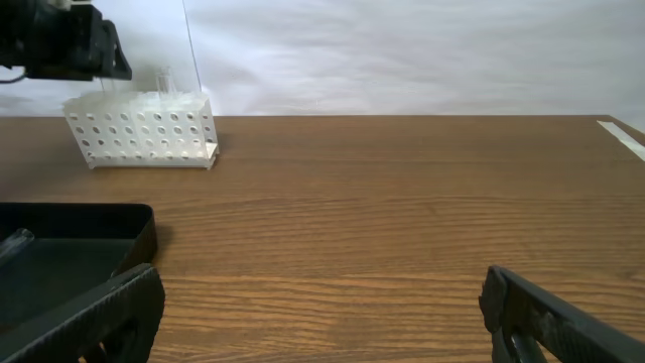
1. Left or right: where is the black plastic tray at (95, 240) relative to the jaws?
left
2. How far sideways must you move the gripper to be aligned with the white perforated plastic rack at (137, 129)? Round it.
0.27 m left
